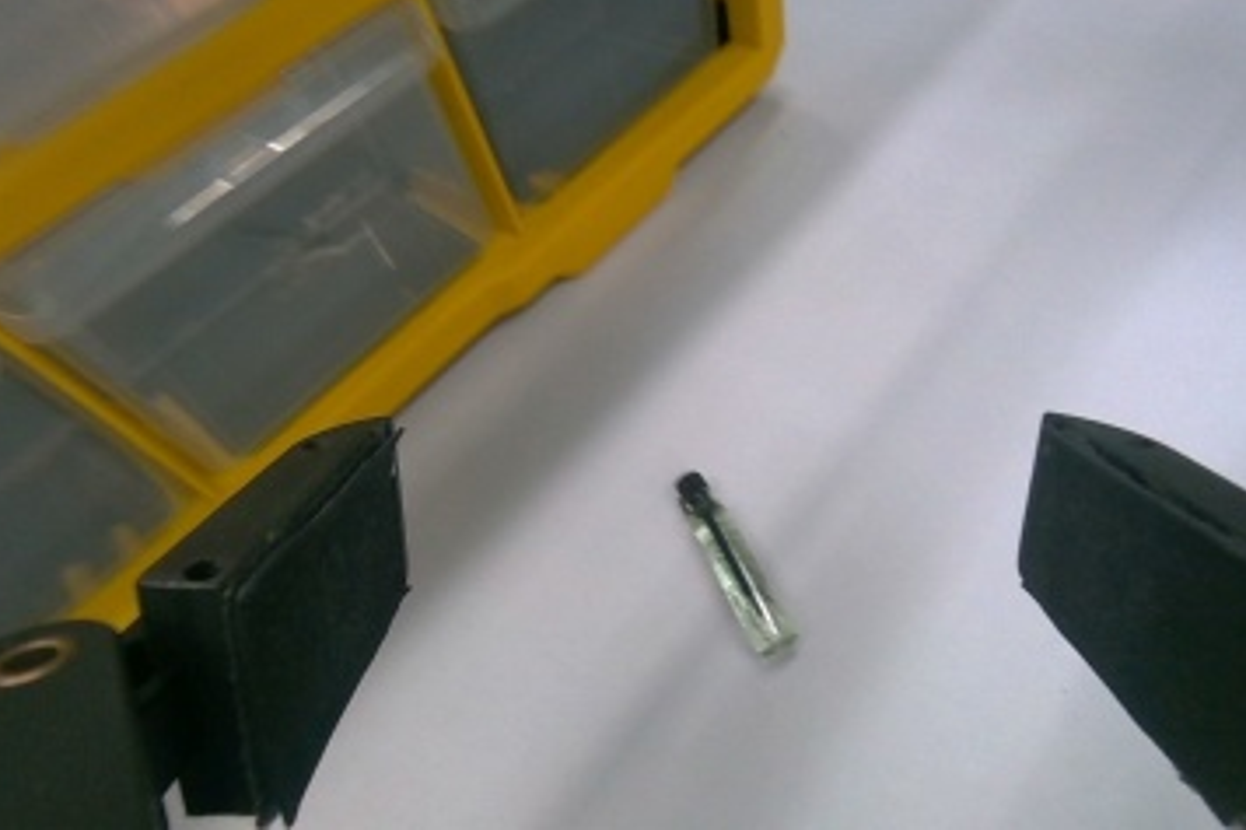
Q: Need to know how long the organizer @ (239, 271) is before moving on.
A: 110mm
